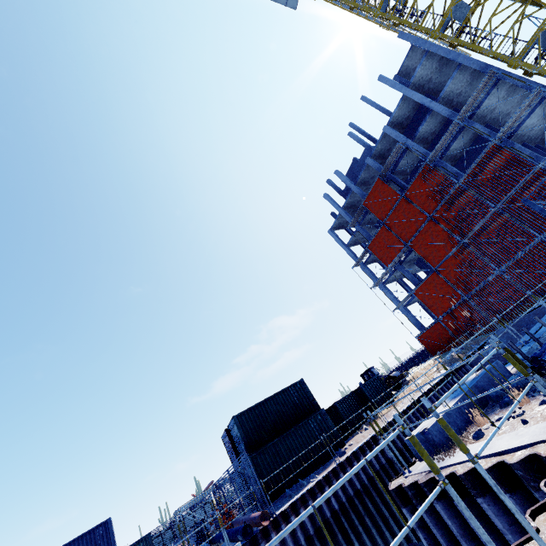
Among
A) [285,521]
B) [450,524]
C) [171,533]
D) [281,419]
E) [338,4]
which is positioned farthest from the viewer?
[338,4]

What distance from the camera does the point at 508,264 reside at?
24203mm

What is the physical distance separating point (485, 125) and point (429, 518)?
117 ft

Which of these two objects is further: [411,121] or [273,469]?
[411,121]

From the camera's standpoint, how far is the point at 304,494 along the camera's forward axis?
1220 cm

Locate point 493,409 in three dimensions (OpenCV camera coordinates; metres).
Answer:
(5.17, 3.19, 6.40)

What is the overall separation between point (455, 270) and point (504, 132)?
41.6 feet

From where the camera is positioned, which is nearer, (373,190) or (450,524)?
(450,524)

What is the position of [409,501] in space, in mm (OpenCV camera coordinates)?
(2859, 4764, 5699)

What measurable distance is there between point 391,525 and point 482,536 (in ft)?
46.4

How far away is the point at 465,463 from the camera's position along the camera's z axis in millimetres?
4828

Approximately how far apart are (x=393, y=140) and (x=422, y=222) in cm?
1300

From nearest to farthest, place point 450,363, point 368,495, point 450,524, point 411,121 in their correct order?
point 450,524 < point 368,495 < point 450,363 < point 411,121

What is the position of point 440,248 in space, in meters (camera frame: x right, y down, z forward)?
(17.57, -2.55, 28.61)

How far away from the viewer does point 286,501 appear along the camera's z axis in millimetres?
13375

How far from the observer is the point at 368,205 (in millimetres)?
34562

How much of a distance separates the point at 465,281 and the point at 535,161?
12.1 meters

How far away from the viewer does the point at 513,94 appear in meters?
26.6

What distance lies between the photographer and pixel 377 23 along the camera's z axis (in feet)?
156

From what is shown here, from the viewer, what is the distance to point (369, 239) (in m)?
37.8

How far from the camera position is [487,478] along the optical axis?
2484mm

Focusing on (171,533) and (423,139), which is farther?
(423,139)

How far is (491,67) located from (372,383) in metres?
29.4
